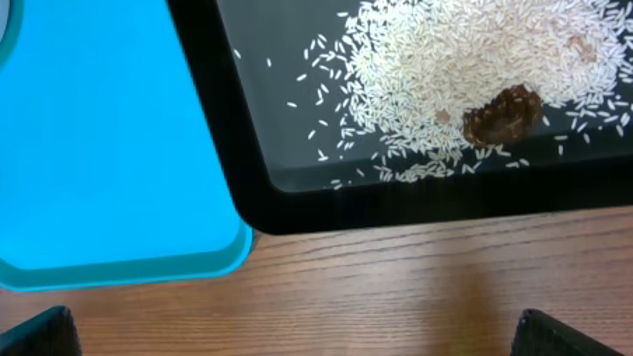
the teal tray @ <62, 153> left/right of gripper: left
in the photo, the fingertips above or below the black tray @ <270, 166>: below
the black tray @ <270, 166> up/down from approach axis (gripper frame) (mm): down by 60
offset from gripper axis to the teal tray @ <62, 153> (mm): left by 187, down by 70
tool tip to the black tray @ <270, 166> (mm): 226
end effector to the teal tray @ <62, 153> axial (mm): 261
